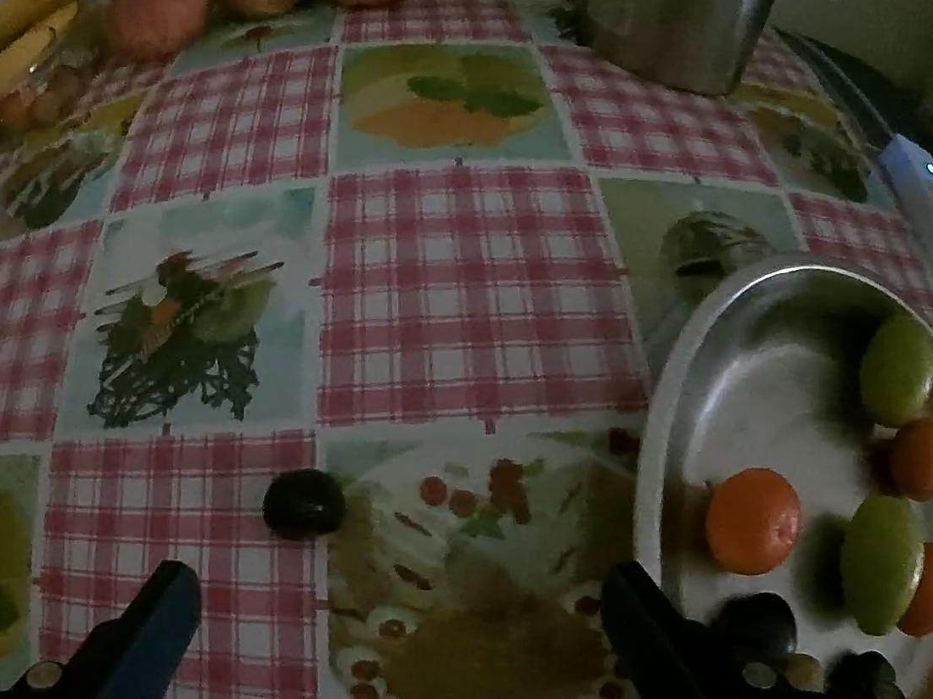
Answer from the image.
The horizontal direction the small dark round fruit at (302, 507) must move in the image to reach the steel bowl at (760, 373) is right.
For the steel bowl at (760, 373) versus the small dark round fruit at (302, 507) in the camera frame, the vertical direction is up.
